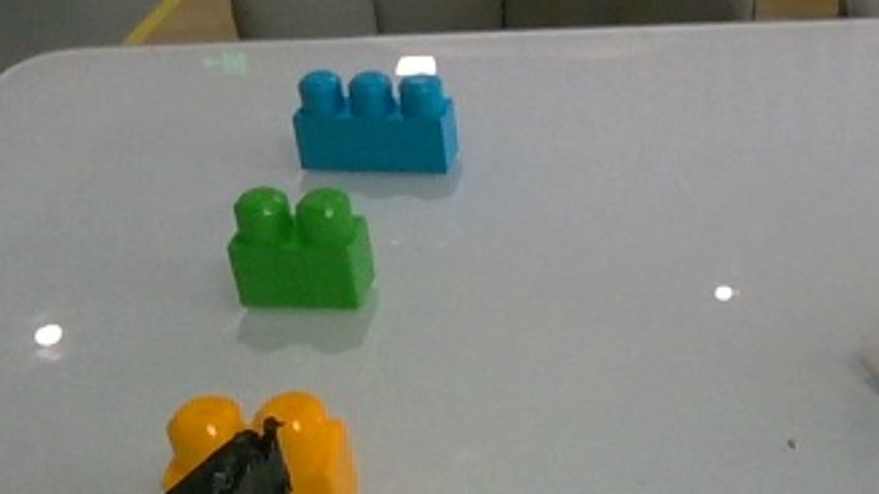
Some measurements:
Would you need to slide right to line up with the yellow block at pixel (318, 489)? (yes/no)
no
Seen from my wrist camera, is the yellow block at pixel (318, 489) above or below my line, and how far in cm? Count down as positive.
+22.9
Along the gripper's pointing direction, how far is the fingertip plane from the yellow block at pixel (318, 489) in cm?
21.3
